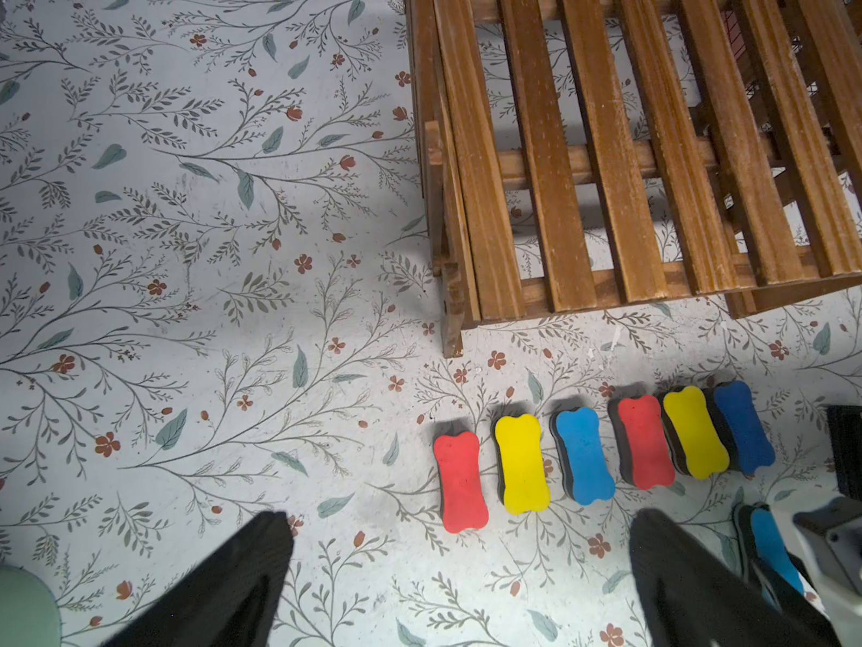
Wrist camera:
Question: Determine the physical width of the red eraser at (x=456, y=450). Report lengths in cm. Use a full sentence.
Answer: Width-wise, the red eraser at (x=456, y=450) comes in at 3.1 cm.

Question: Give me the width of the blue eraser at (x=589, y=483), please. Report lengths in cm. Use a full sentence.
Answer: Side to side, the width of the blue eraser at (x=589, y=483) is about 3.5 cm.

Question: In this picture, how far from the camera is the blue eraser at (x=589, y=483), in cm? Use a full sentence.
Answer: The blue eraser at (x=589, y=483) appears at a camera distance of 29.5 cm.

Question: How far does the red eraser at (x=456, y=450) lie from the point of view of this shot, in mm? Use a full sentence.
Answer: The distance between the lens and the red eraser at (x=456, y=450) is 293 mm.

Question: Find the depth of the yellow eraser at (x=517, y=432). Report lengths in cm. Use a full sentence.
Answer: The camera sees the yellow eraser at (x=517, y=432) at a depth of 29.9 cm.

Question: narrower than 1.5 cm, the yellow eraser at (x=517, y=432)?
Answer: no

